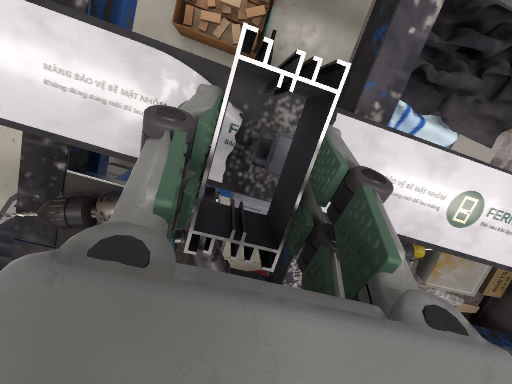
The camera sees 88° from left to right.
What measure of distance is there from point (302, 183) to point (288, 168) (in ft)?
0.103

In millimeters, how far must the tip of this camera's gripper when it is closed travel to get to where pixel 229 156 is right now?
75

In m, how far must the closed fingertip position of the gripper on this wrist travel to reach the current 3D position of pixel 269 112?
0.079

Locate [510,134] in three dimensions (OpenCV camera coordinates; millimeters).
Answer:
(365, -83, 379)

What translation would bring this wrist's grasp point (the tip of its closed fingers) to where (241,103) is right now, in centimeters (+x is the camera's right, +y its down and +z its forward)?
(-1.1, -5.1, 6.0)

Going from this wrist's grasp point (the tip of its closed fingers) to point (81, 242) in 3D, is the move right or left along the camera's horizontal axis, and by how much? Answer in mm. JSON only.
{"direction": "left", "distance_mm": 25}

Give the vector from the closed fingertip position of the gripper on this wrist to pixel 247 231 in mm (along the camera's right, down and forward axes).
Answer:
(-5, 34, 13)

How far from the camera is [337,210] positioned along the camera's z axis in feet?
0.324

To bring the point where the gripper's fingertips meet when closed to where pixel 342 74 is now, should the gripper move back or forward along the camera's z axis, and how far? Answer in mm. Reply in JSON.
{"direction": "back", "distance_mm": 18}

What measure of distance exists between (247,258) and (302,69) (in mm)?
98

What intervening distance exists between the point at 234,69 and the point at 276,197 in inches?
3.14

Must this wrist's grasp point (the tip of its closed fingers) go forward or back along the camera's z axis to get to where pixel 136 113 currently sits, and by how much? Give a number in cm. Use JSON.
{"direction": "forward", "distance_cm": 5.6}

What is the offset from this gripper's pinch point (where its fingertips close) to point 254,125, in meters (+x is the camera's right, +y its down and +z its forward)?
(-0.001, -0.036, 0.066)

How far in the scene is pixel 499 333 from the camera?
402mm

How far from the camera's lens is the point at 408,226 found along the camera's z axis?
0.231m

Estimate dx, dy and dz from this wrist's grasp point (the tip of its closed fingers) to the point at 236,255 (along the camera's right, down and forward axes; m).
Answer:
(-0.010, 0.044, 0.002)

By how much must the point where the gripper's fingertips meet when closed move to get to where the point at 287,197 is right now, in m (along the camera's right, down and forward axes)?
(0.016, 0.016, 0.011)

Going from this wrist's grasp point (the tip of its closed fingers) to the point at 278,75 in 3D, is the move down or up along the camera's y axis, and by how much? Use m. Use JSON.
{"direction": "up", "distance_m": 0.037}

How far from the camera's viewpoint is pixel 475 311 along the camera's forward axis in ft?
1.529

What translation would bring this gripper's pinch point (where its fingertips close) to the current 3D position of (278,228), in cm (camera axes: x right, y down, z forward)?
(1.2, 3.2, 1.2)
